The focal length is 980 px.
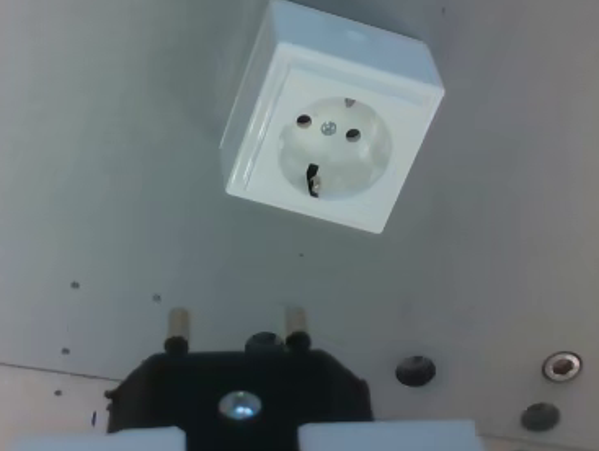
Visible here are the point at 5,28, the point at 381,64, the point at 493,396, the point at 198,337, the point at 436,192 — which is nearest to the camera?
the point at 381,64

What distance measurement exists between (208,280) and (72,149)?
83 millimetres

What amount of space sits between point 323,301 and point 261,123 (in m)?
0.12

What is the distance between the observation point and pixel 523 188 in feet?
1.36

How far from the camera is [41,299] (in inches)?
16.77

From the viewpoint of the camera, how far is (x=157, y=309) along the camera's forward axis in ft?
1.42

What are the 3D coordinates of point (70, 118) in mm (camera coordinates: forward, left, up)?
(384, 91, 43)

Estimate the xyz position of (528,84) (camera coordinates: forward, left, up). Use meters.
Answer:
(0.392, -0.089, 0.055)

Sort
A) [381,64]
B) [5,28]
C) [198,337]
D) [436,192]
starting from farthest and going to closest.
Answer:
1. [198,337]
2. [436,192]
3. [5,28]
4. [381,64]

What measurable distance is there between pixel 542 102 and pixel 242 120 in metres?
0.12

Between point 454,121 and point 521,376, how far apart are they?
13.6cm

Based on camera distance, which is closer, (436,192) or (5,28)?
(5,28)

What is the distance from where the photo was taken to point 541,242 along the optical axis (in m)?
0.43

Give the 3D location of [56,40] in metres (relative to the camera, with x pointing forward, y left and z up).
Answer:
(0.368, 0.093, 0.071)

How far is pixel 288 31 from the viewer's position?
1.104 feet

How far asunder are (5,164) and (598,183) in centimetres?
24.3

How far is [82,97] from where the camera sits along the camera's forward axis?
38.0 centimetres

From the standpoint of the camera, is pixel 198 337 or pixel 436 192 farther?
pixel 198 337

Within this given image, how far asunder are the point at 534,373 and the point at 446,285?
0.07m

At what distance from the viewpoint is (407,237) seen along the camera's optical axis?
0.42 m

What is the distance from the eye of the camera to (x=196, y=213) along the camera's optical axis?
41.0 cm

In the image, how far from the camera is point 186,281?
426 millimetres

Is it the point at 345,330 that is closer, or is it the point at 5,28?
the point at 5,28
